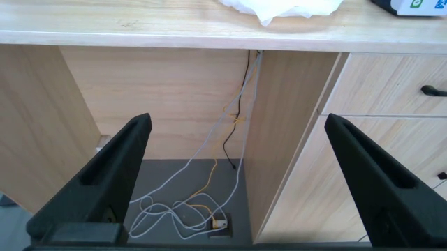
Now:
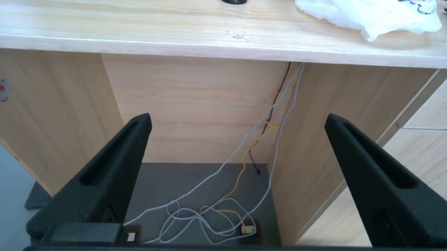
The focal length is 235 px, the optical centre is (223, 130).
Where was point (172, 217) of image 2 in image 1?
[144, 212]
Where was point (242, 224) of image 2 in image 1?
[213, 219]
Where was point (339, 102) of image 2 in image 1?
[284, 93]
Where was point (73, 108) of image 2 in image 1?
[25, 103]
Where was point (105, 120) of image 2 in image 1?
[70, 117]
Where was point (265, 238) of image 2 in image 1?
[235, 232]
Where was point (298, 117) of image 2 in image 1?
[260, 110]
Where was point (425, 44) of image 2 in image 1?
[321, 28]
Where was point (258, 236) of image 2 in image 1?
[229, 229]
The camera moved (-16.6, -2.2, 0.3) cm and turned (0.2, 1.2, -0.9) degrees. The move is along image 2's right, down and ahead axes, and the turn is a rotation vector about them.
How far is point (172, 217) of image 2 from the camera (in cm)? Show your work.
Same point in image 1: (144, 212)
Lens distortion: small
With the camera's turn undone = (144, 212) rotated by (-0.2, -1.2, 0.9) degrees = (137, 212)
Disparity in x = 137 - 172 = -35 px
Pixels from centre = 137 - 223 = -86 px
Depth = (focal length * move right - pixels from centre * move ahead) / disparity = (235 * (-16.6) - (-86) * 0.3) / (-35) = (-3901 - (-25.8)) / (-35) = -3875.2 / (-35) = 110.7 cm
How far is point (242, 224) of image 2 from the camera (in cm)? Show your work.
Same point in image 1: (213, 219)
Lens distortion: small
With the camera's turn undone = (213, 219) rotated by (-0.2, -1.2, 0.9) degrees = (207, 220)
Disparity in x = 207 - 242 = -35 px
Pixels from centre = 207 - 223 = -16 px
Depth = (focal length * move right - pixels from centre * move ahead) / disparity = (235 * (-16.6) - (-16) * 0.3) / (-35) = (-3901 - (-4.8)) / (-35) = -3896.2 / (-35) = 111.3 cm
